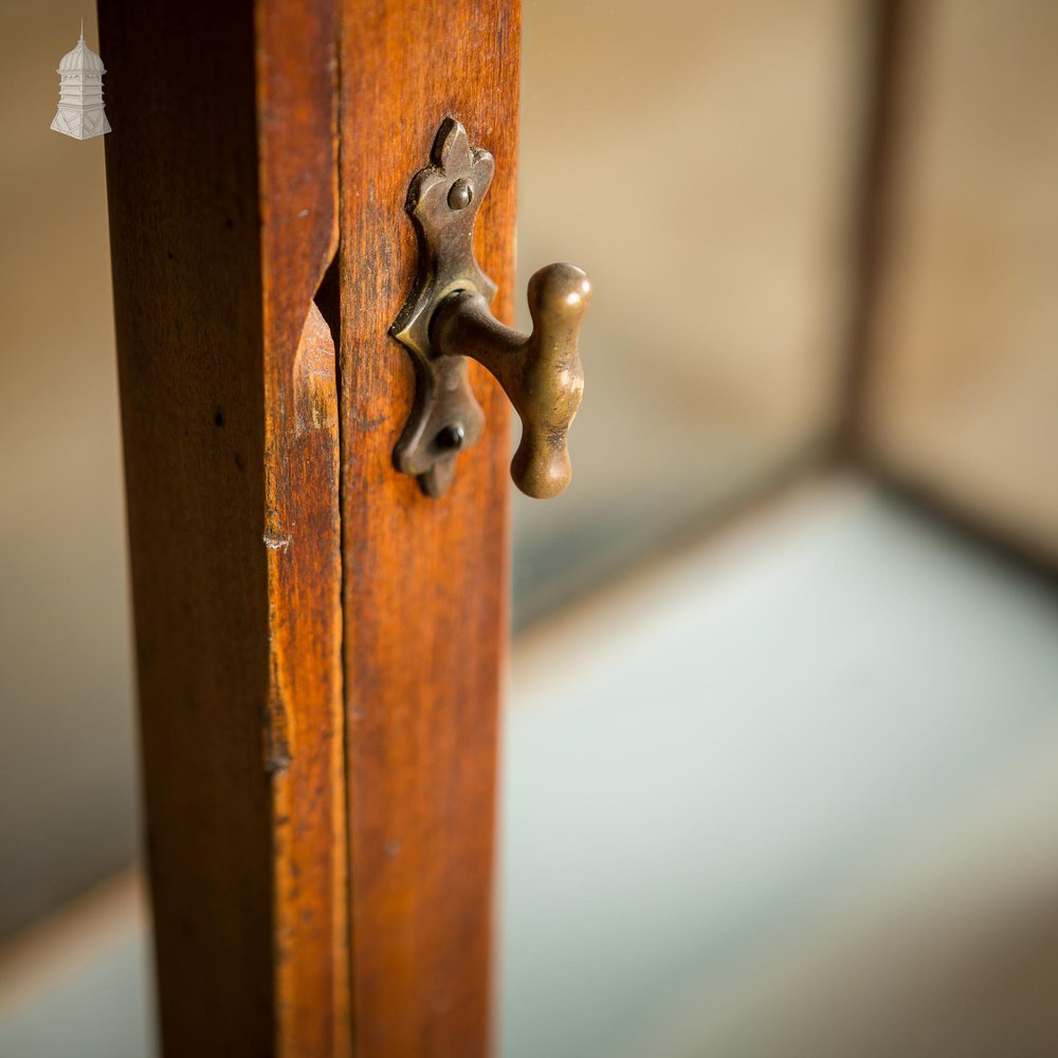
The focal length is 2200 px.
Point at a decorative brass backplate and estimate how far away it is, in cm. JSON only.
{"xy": [434, 283], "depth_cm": 31.7}
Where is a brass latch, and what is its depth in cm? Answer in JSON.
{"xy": [479, 336], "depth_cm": 31.5}
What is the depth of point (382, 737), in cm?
36.3
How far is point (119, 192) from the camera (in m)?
0.32
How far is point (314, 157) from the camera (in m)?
0.29
